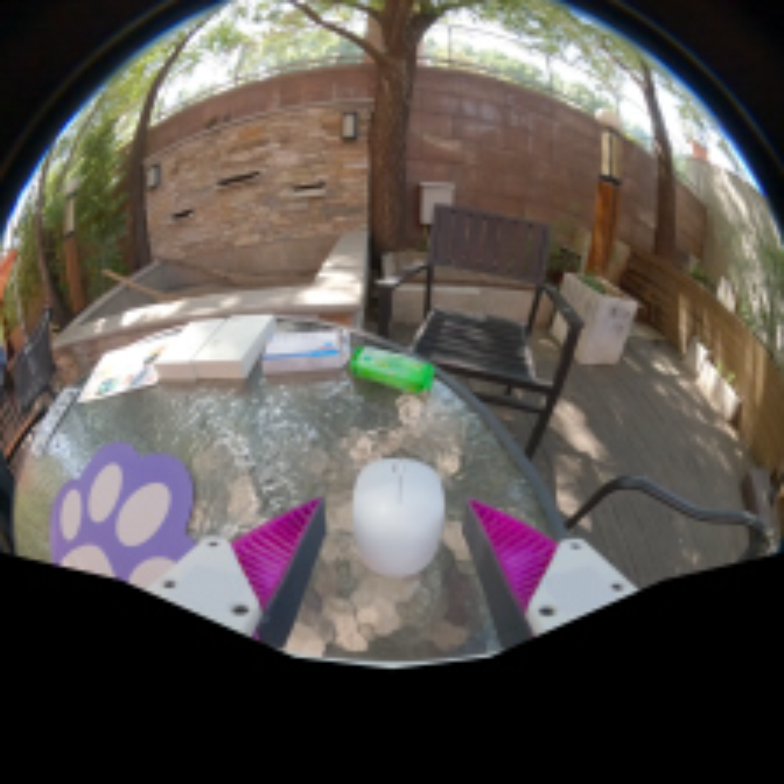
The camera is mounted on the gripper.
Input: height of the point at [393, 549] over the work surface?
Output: 26 millimeters.
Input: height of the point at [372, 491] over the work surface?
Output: 34 millimeters.
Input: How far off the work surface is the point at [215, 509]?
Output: 0 millimeters.
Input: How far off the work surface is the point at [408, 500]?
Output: 34 millimeters.
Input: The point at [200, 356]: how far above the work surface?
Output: 27 millimeters.
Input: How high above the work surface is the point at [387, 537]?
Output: 30 millimeters.
